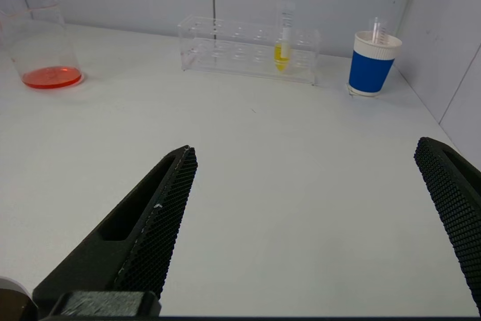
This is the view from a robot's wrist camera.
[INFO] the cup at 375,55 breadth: 6.3 centimeters
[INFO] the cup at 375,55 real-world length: 9.1 centimeters
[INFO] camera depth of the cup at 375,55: 45.7 centimeters
